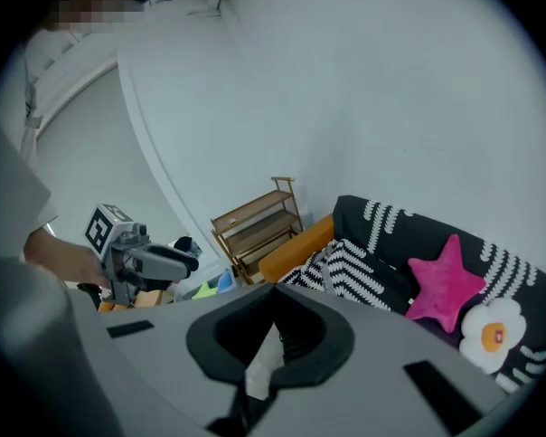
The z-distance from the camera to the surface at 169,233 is 1.09 m.
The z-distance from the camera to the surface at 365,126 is 0.47 m.
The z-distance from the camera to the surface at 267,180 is 1.22 m.
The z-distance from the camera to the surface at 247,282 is 1.13 m.
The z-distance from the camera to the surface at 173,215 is 1.06 m.
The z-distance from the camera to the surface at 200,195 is 1.05 m.
